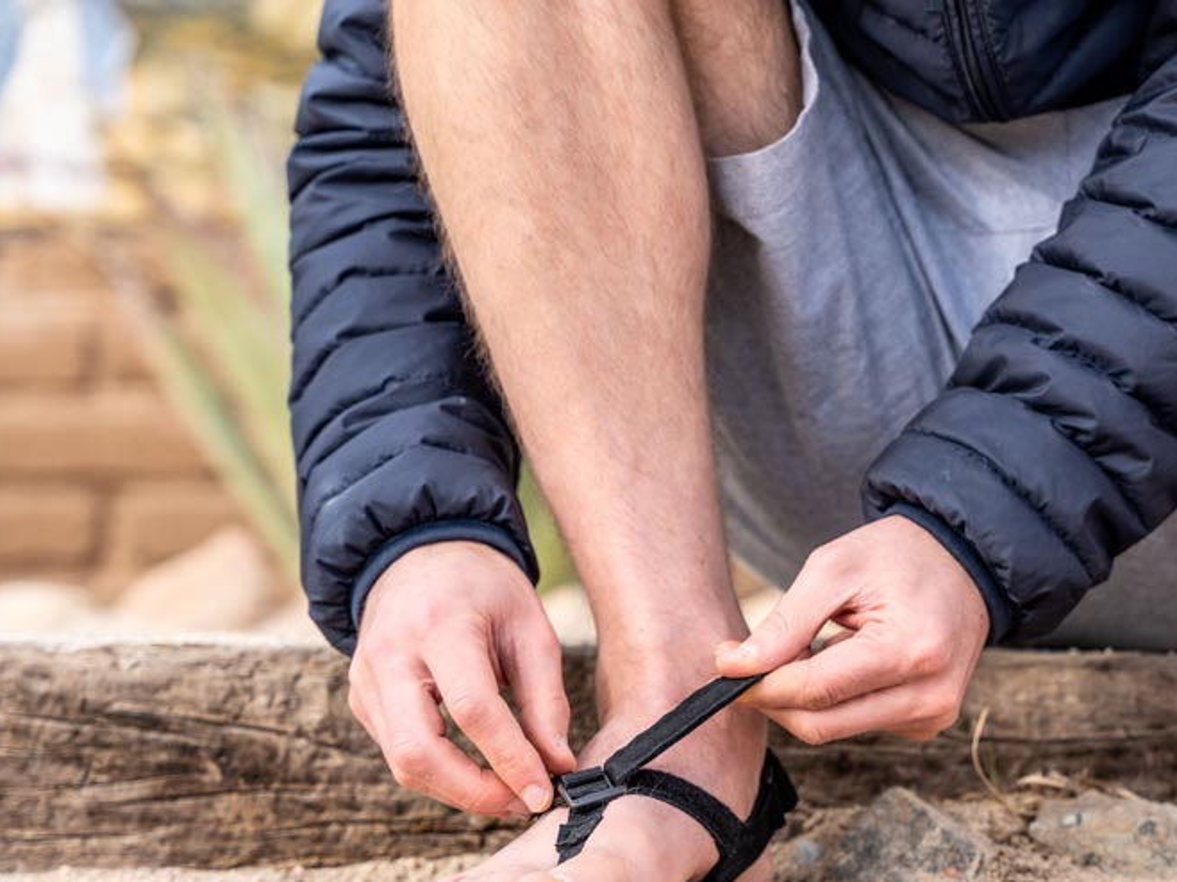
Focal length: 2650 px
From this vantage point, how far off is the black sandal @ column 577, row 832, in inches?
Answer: 41.7
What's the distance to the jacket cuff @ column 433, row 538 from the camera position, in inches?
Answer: 44.0
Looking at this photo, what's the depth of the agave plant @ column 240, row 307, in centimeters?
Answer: 232.5
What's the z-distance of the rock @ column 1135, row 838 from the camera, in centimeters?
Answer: 123.3
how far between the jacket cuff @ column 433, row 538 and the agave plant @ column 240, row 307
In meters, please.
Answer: 1.296
